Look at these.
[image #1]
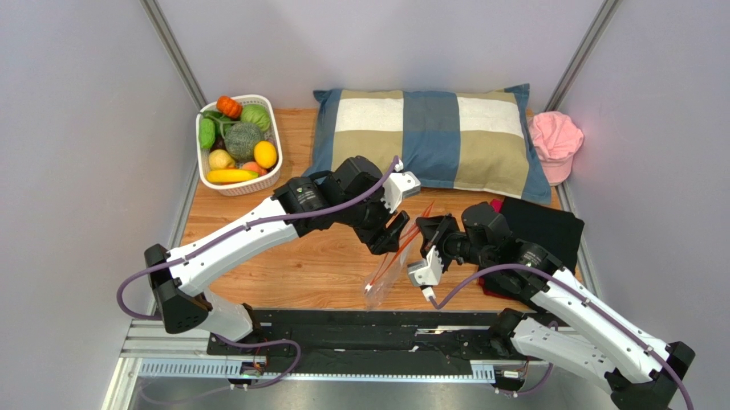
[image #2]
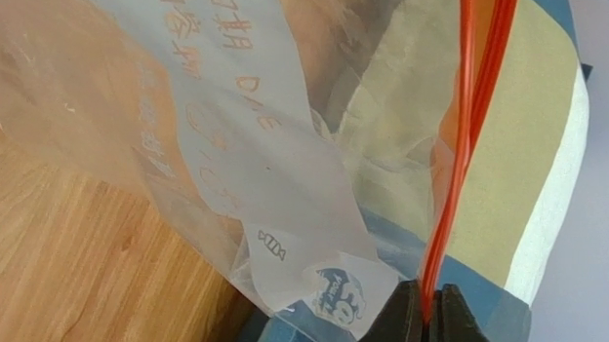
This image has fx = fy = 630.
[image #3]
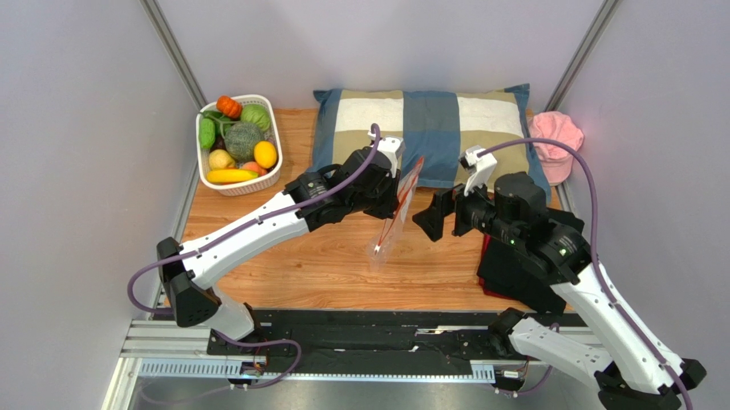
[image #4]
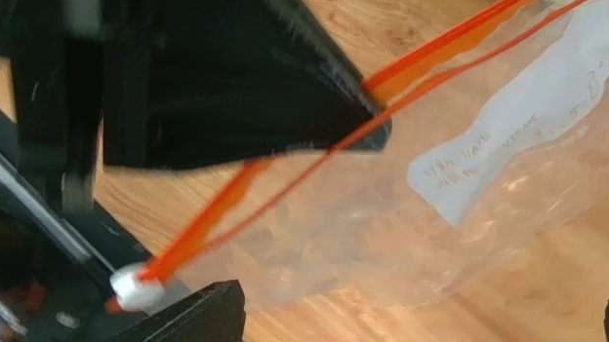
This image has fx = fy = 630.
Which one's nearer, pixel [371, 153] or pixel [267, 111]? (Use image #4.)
pixel [267, 111]

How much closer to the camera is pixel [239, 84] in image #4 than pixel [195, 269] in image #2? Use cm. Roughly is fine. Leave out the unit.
24

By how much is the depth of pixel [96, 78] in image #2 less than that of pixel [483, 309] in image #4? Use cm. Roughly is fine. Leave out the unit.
10

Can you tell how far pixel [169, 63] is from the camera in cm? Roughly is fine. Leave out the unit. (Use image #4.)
17

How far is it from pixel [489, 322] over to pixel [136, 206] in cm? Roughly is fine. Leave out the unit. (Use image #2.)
25

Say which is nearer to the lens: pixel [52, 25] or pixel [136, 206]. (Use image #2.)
pixel [52, 25]

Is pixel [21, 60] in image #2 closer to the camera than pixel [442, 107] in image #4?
No

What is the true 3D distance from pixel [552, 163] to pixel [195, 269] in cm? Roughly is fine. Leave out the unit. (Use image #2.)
27

